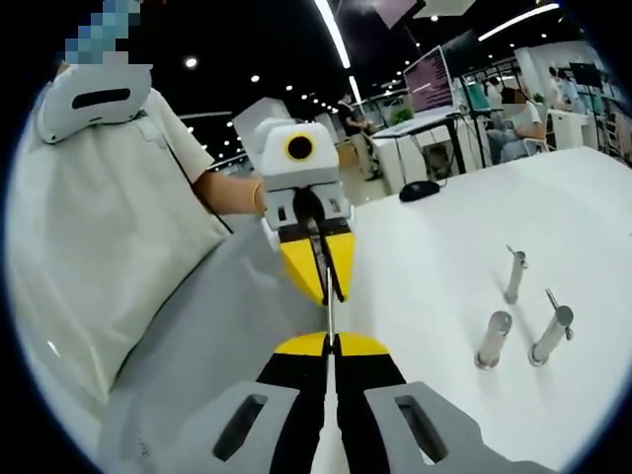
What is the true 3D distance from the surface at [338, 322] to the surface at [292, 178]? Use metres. I'd say 0.185 m.
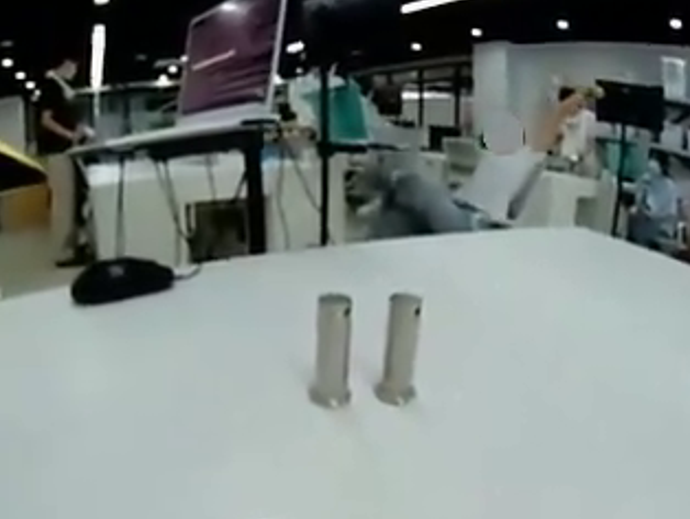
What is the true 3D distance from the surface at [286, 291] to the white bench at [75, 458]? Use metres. I'd say 0.284 m.
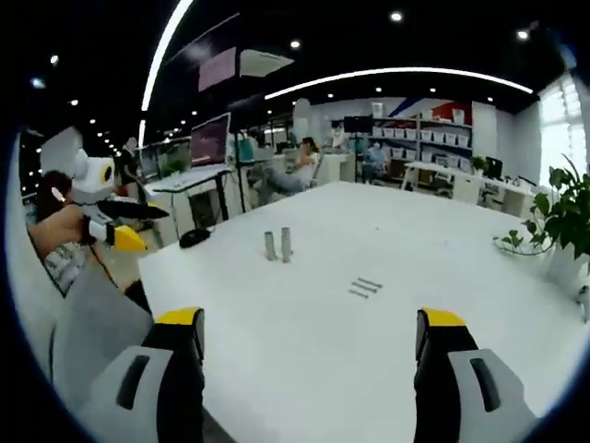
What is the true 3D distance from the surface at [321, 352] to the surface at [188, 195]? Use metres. I'd say 2.047 m.
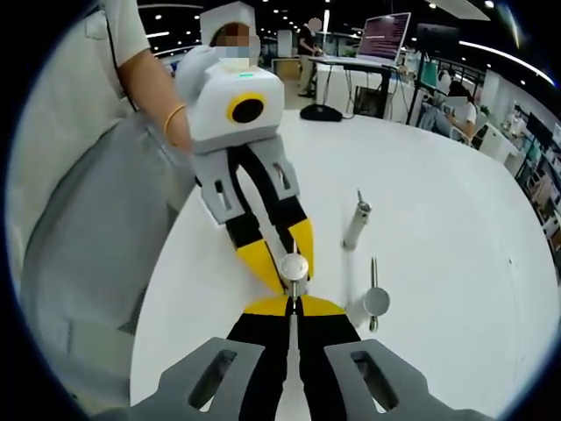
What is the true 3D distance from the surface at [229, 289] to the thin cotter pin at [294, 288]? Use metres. I'd say 0.082 m.
